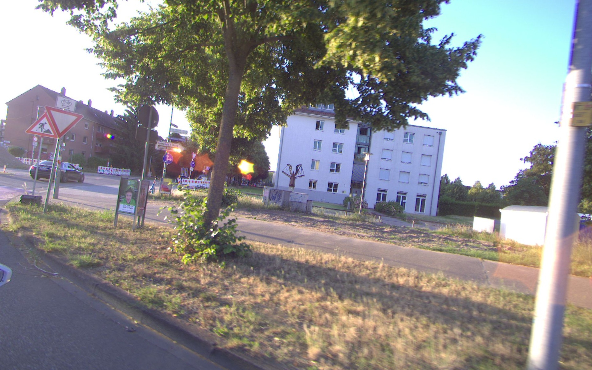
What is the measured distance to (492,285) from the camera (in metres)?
6.38

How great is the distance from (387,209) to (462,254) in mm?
25164

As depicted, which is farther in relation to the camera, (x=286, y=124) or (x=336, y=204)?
(x=336, y=204)

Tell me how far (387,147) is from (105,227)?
131ft

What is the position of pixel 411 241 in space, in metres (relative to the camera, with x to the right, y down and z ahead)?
(4.45, 1.82, 11.90)

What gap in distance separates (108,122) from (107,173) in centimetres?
2777

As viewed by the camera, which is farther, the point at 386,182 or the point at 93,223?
the point at 386,182

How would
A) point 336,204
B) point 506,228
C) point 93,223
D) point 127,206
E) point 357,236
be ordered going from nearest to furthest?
point 127,206, point 93,223, point 357,236, point 506,228, point 336,204

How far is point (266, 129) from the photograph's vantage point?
9.06 m

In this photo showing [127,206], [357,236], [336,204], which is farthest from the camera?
[336,204]

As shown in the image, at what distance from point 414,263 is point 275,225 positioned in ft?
19.0

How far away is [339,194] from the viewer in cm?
4289

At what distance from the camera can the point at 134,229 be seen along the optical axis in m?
7.51

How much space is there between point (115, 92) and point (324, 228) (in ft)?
28.7

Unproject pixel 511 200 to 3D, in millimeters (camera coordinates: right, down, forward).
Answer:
(22209, 757, 31569)

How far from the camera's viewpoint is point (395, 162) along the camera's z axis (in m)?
43.2

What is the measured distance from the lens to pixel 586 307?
218 inches

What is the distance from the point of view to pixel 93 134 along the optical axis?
60.3m

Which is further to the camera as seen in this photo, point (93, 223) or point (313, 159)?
point (313, 159)

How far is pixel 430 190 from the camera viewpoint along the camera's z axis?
43.5m

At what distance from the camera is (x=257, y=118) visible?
871 centimetres

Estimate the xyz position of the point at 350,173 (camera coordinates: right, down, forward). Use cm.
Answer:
(744, -275, 4289)

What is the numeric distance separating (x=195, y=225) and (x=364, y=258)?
13.9ft
